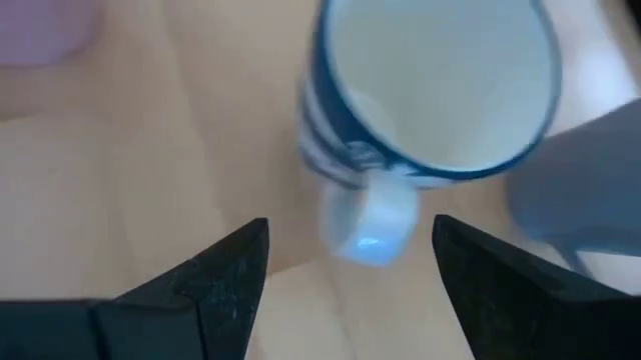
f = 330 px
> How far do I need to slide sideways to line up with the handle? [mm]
Right 4 millimeters.
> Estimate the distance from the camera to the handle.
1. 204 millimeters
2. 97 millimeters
2
